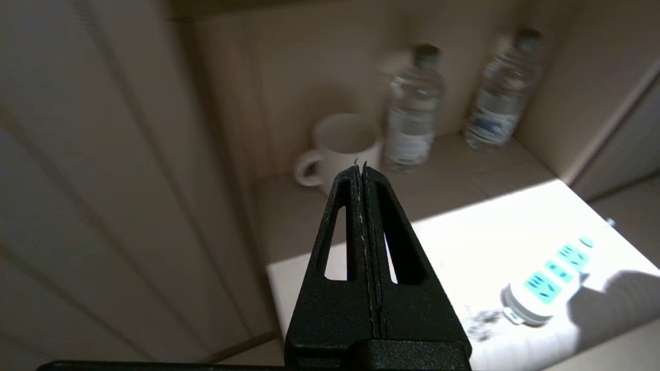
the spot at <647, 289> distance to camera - 41 cm
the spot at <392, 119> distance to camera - 47 cm
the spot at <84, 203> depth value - 45 cm
